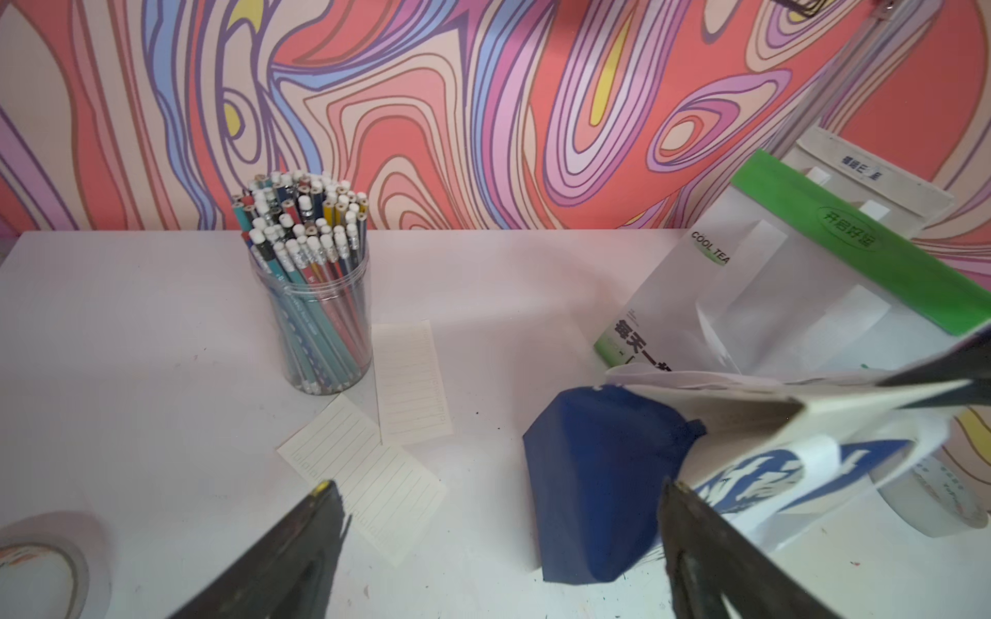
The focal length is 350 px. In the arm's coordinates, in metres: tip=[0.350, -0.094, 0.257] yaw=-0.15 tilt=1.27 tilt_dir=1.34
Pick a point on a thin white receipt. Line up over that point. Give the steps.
Thin white receipt: pixel (394, 493)
Going straight down, the gripper lands at: (410, 613)
Gap right in the picture ≈ -0.029 m
Gap up in the picture ≈ 0.077 m
Picture right, in the arm's axes = (cos(yaw), sin(yaw)) = (cos(-0.15), sin(-0.15)) = (0.989, -0.149)
Picture up, in the arm's axes = (-sin(yaw), cos(yaw)) = (0.149, 0.989)
Move = gap right × picture right + gap up × picture up = -0.029 × (0.989, -0.149) + 0.077 × (0.149, 0.989) = (-0.017, 0.080) m
Goal = tip + move = (0.350, -0.094) + (-0.017, 0.080) = (0.333, -0.014) m
Length of the move = √((-0.017)² + 0.080²) = 0.082 m
Lined up already (within 0.02 m)? 0.082 ≥ 0.02, so no
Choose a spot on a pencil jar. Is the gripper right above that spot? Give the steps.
Pencil jar: pixel (318, 293)
Going straight down, the gripper lands at: (410, 613)
Gap right in the picture ≈ -0.107 m
Gap up in the picture ≈ 0.151 m
Picture right, in the arm's axes = (cos(yaw), sin(yaw)) = (cos(-0.15), sin(-0.15)) = (0.989, -0.149)
Picture up, in the arm's axes = (-sin(yaw), cos(yaw)) = (0.149, 0.989)
Move = gap right × picture right + gap up × picture up = -0.107 × (0.989, -0.149) + 0.151 × (0.149, 0.989) = (-0.083, 0.165) m
Goal = tip + move = (0.350, -0.094) + (-0.083, 0.165) = (0.267, 0.071) m
Length of the move = √((-0.083)² + 0.165²) = 0.185 m
Lined up (within 0.02 m)? 0.185 ≥ 0.02, so no
